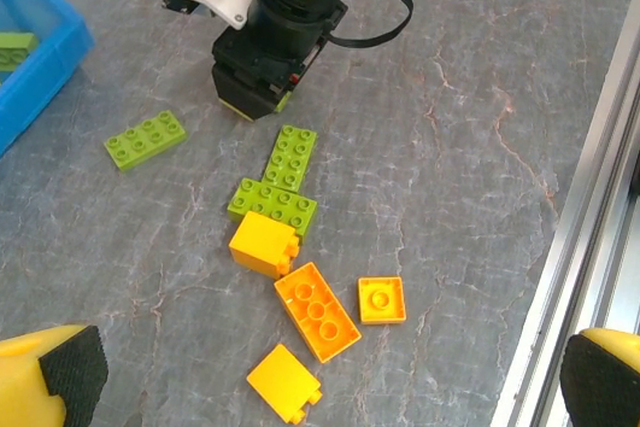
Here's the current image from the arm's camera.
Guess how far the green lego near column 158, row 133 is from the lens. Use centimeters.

41.3 centimetres

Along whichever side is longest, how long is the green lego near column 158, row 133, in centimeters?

6.2 centimetres

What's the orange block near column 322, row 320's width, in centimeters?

3.2 centimetres

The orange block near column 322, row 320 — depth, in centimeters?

32.9 centimetres

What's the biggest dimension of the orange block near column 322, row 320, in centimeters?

6.4 centimetres

